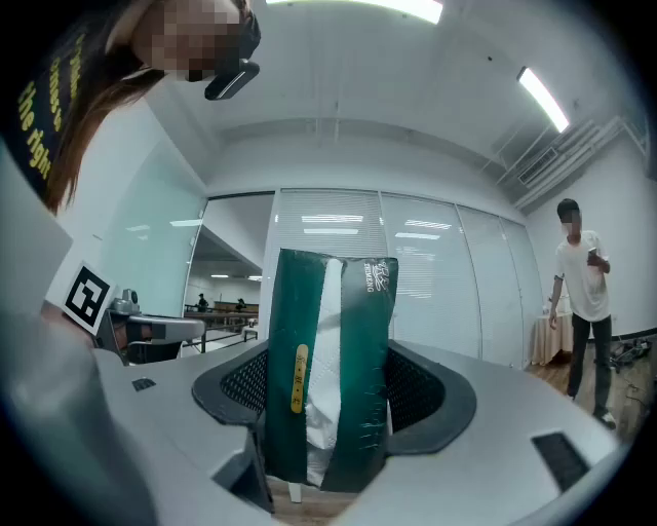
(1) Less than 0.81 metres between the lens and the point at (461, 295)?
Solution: no
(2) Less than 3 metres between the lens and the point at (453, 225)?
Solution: yes
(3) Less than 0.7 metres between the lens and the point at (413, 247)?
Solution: no
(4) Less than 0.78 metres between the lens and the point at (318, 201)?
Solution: no
